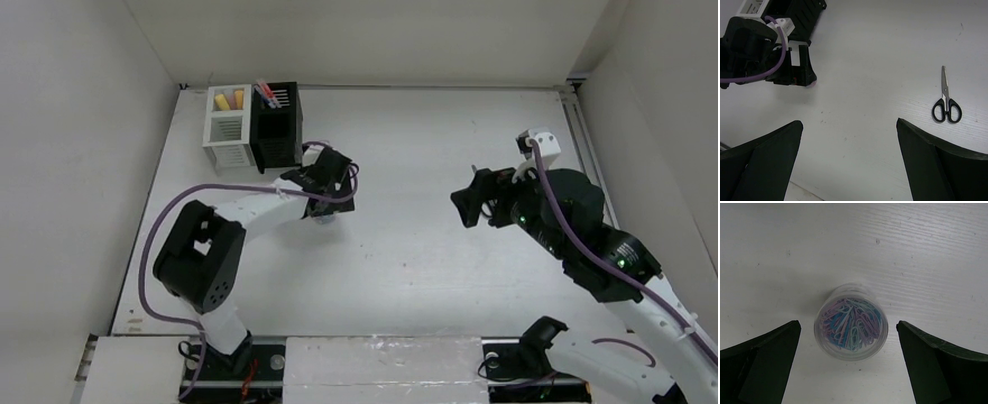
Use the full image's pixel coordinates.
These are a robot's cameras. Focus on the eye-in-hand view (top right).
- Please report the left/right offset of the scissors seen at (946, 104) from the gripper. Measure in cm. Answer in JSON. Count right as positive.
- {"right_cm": 23}
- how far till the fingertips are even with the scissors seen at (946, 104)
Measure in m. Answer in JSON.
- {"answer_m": 0.17}
